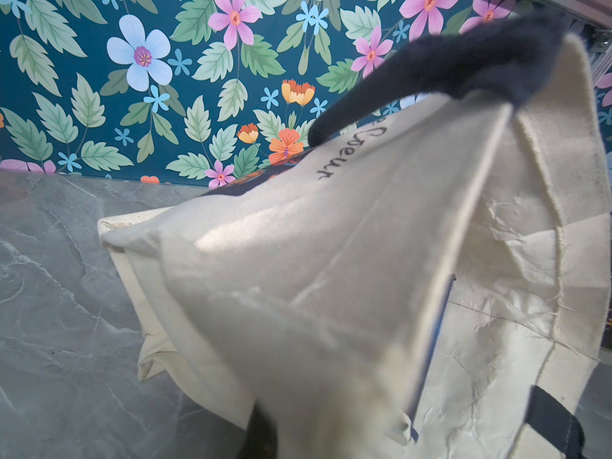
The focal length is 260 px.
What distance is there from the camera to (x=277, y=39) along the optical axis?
0.403 meters

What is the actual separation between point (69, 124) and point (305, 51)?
397mm

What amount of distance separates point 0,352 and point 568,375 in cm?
50.4

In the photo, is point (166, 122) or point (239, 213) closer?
point (239, 213)

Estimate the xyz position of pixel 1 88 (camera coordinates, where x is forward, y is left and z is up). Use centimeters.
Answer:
(33.2, 43.9, 19.2)

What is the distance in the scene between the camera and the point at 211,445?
0.187m

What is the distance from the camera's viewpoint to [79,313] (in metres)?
0.229

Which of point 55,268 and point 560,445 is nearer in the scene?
point 560,445

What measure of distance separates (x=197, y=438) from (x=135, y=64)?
456 millimetres

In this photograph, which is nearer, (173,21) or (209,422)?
(209,422)

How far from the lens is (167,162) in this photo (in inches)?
17.70

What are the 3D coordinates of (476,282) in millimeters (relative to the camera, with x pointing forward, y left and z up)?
(271, -169, -50)

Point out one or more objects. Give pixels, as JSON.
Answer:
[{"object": "canvas bag", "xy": [327, 257]}]

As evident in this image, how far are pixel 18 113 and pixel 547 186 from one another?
0.634 m

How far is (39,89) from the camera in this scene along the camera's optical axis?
34.6 centimetres

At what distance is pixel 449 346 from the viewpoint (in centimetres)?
26.8

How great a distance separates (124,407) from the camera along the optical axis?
0.187 meters

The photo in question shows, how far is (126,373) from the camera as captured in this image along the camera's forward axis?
204mm
